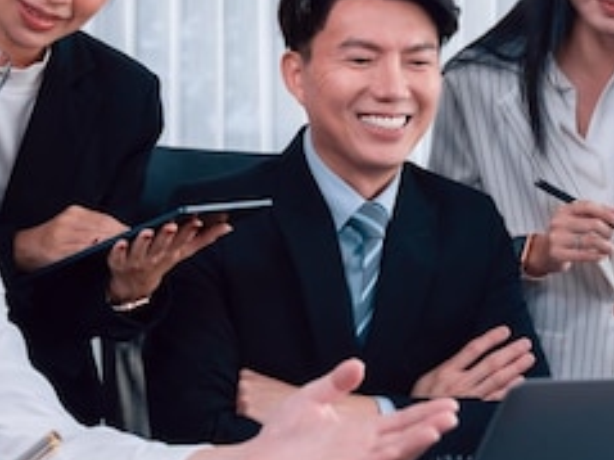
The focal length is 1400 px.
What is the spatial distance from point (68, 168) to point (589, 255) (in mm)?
791

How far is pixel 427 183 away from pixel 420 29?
0.23 meters

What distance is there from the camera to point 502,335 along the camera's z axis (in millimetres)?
1852

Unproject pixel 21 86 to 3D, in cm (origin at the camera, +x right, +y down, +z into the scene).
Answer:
(-42, -21, 209)

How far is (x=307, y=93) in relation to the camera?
203cm

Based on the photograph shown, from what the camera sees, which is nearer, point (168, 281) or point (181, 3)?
point (168, 281)

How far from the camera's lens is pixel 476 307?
1.98 m

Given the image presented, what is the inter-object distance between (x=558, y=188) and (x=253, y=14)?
1.70 metres

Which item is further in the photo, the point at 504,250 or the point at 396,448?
the point at 504,250

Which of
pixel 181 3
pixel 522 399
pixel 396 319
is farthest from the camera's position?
pixel 181 3

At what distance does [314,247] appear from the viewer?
1.90 m

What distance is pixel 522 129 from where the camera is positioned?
2351 mm

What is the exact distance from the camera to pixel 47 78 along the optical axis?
2.10 meters

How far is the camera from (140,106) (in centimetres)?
216

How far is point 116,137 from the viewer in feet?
6.97

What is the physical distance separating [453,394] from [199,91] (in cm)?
212

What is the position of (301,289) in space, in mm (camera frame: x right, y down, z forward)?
(-7, 79, 1881)

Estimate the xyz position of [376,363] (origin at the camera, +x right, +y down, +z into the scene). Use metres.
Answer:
(0.09, 0.18, 1.88)

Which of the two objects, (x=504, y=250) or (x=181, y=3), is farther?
(x=181, y=3)

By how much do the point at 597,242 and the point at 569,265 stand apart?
0.16 m

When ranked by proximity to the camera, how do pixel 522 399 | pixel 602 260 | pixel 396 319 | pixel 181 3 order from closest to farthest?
pixel 522 399 < pixel 396 319 < pixel 602 260 < pixel 181 3

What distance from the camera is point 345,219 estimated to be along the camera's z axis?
1960mm

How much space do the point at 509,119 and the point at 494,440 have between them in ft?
4.89
